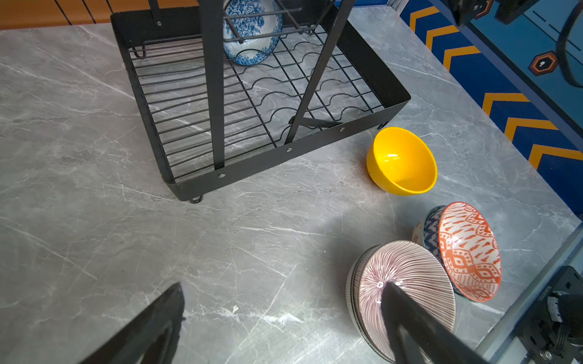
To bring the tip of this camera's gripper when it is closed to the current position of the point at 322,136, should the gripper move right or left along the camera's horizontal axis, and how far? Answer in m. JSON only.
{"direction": "right", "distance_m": 0.057}

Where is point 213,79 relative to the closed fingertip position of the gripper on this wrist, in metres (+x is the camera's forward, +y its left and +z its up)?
(0.044, 0.047, 0.113)

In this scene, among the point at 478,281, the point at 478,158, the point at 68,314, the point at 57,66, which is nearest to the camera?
the point at 68,314

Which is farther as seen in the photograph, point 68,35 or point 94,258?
point 68,35

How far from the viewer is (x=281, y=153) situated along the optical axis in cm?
28.1

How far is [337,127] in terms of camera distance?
30.1cm

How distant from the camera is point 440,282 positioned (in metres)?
0.24

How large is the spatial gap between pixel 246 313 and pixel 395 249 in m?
0.20

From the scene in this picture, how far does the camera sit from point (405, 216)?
1.152 ft

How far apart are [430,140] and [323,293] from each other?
381 mm

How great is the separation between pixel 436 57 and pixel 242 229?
2.515ft

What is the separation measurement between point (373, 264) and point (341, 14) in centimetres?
25.4

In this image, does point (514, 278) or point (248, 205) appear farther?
point (514, 278)

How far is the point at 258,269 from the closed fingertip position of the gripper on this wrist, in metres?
0.19

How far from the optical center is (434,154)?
0.43 m

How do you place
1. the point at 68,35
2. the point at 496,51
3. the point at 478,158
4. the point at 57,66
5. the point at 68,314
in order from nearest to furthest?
1. the point at 68,314
2. the point at 57,66
3. the point at 68,35
4. the point at 478,158
5. the point at 496,51

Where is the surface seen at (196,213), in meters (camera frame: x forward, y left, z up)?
(0.278, 0.120, -0.046)

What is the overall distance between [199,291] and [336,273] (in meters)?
0.18

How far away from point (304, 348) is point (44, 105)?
0.47 metres

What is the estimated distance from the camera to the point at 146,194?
0.901ft

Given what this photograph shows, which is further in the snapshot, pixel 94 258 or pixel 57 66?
pixel 57 66

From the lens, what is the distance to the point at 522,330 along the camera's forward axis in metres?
0.31

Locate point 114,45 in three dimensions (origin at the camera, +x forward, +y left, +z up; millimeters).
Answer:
(358, 297, 217)

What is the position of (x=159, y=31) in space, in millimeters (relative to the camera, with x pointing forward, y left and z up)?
(341, 208, 230)

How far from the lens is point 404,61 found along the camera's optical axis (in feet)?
1.76

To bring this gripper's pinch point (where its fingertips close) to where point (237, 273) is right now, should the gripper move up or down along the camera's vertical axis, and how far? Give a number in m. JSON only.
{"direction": "down", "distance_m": 0.063}

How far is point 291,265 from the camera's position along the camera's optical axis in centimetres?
27.9
